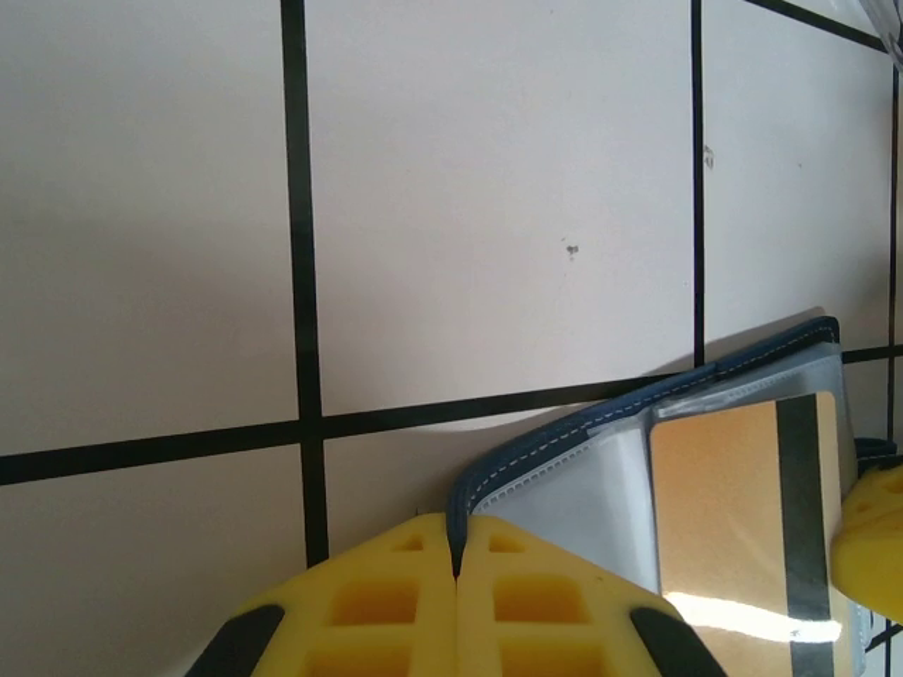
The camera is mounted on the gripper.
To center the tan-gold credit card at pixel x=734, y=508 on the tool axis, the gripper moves 66 millimeters right and 21 millimeters down.
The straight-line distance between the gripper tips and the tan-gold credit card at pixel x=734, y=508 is 76 millimeters.
